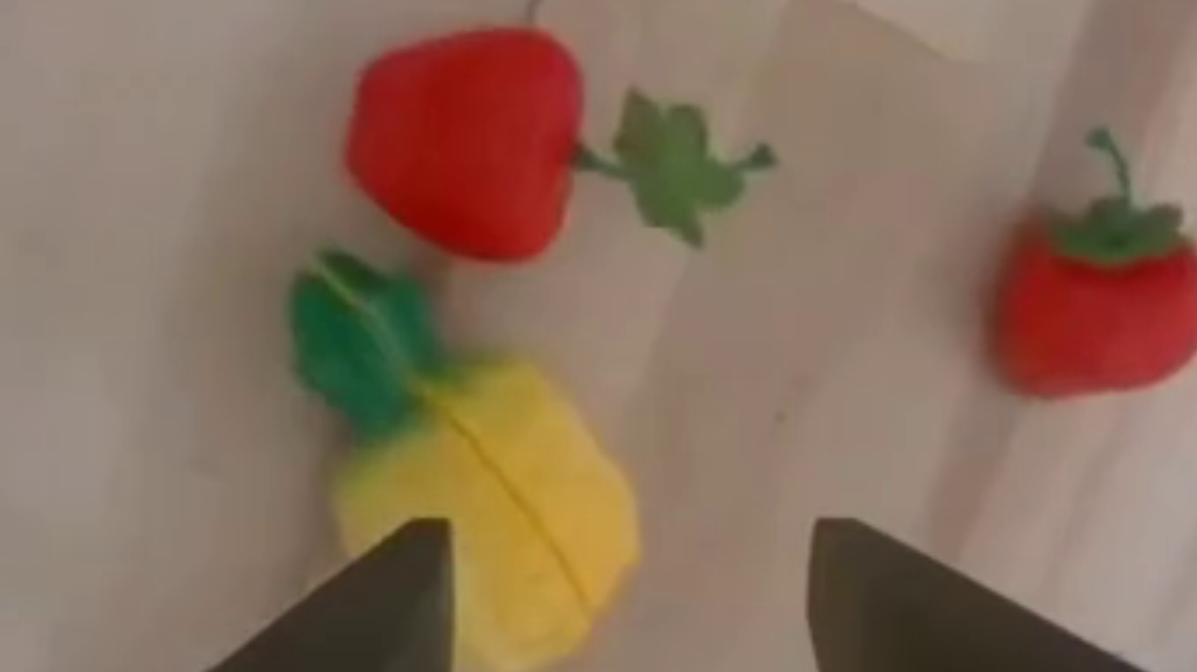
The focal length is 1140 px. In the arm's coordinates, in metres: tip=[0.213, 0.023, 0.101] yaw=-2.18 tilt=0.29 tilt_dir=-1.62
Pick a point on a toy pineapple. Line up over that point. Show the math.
Toy pineapple: pixel (474, 456)
Where the gripper would land: (471, 363)
Offset right in the picture ~ -0.002 m
Offset up in the picture ~ -0.013 m
Picture right, in the arm's axes = (cos(yaw), sin(yaw)) = (cos(-2.18), sin(-2.18)) = (-0.572, -0.820)
Picture up, in the arm's axes = (-sin(yaw), cos(yaw)) = (0.820, -0.572)
Move = offset right * picture right + offset up * picture up = -0.002 * (-0.572, -0.820) + (-0.013) * (0.820, -0.572) = (-0.010, 0.009) m
Target = tip + move = (0.213, 0.023) + (-0.010, 0.009) = (0.203, 0.032) m
Distance to move = sqrt((-0.010)**2 + 0.009**2) = 0.013 m
Lined up already (within 0.02 m)? 0.013 < 0.02, so yes
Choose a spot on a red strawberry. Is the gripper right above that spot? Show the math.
Red strawberry: pixel (1104, 306)
Where the gripper would land: (471, 363)
Offset right in the picture ~ 0.126 m
Offset up in the picture ~ 0.006 m
Picture right, in the arm's axes = (cos(yaw), sin(yaw)) = (cos(-2.18), sin(-2.18)) = (-0.572, -0.820)
Picture up, in the arm's axes = (-sin(yaw), cos(yaw)) = (0.820, -0.572)
Move = offset right * picture right + offset up * picture up = 0.126 * (-0.572, -0.820) + 0.006 * (0.820, -0.572) = (-0.067, -0.107) m
Target = tip + move = (0.213, 0.023) + (-0.067, -0.107) = (0.146, -0.084) m
Distance to move = sqrt((-0.067)**2 + (-0.107)**2) = 0.126 m
Lined up (within 0.02 m)? 0.126 >= 0.02, so no
